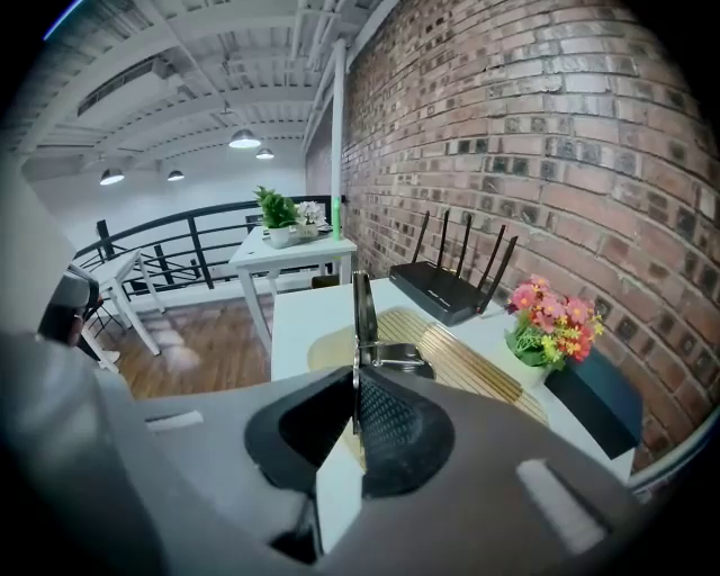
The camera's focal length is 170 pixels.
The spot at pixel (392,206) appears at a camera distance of 881 millimeters.
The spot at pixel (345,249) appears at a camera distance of 802 millimeters.
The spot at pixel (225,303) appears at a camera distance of 1538 millimeters.
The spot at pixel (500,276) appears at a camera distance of 312 millimeters.
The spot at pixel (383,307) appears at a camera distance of 411 millimeters.
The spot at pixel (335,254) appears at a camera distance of 800 millimeters.
